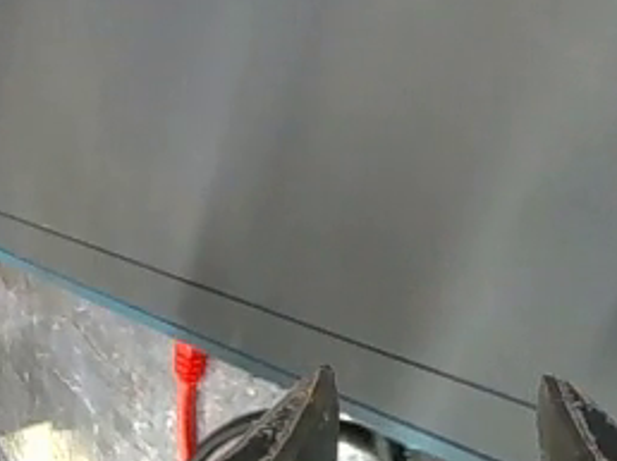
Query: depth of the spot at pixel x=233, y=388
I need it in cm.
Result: About 35.6 centimeters
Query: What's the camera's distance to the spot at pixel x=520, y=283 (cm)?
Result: About 17.8 centimeters
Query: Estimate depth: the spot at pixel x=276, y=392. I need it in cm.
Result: About 33.2 centimeters
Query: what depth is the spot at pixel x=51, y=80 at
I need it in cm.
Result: About 32.8 centimeters
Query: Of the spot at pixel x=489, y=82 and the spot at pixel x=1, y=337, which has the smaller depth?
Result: The spot at pixel x=489, y=82
